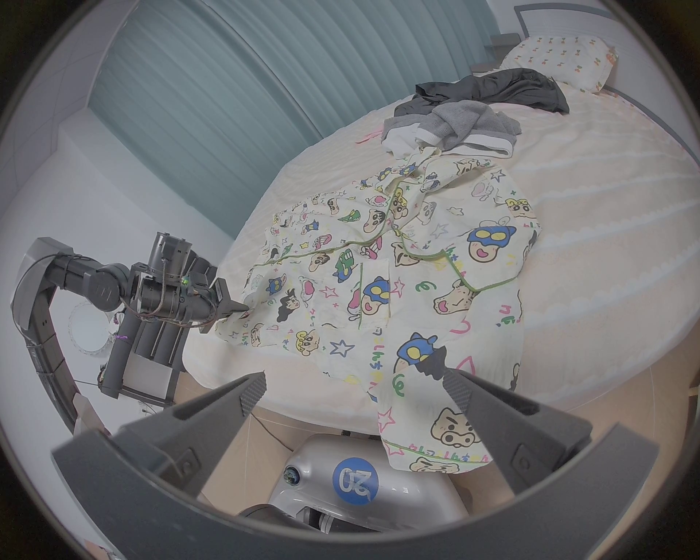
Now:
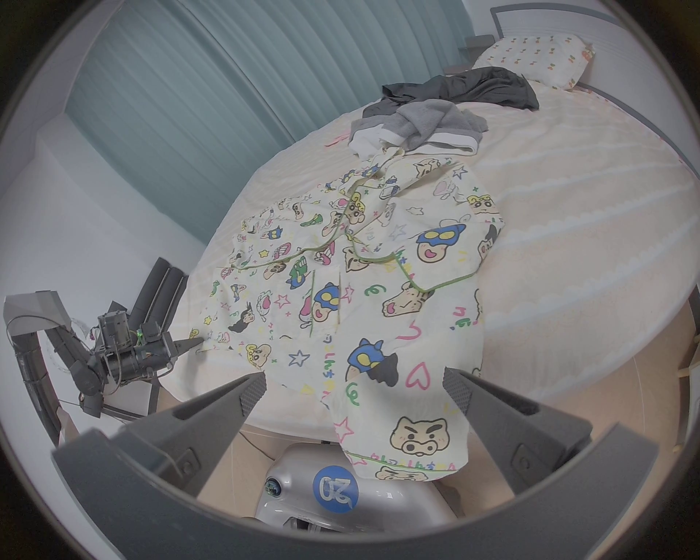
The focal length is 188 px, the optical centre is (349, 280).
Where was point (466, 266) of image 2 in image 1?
[513, 269]
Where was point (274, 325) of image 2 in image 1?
[316, 312]
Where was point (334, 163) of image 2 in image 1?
[368, 160]
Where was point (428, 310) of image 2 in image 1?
[477, 307]
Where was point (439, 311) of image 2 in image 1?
[487, 308]
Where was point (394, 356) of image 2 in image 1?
[443, 349]
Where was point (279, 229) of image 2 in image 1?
[315, 223]
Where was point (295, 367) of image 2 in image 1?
[338, 357]
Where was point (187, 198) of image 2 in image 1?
[214, 192]
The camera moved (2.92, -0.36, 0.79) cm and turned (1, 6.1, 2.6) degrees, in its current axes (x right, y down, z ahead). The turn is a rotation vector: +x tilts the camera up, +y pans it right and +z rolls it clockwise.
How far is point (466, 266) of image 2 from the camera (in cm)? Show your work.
In image 1: (513, 269)
Lens distortion: too large to triangulate
Estimated depth ≈ 15.2 cm
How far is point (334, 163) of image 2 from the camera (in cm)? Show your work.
In image 1: (368, 160)
Lens distortion: too large to triangulate
Estimated depth ≈ 49.6 cm
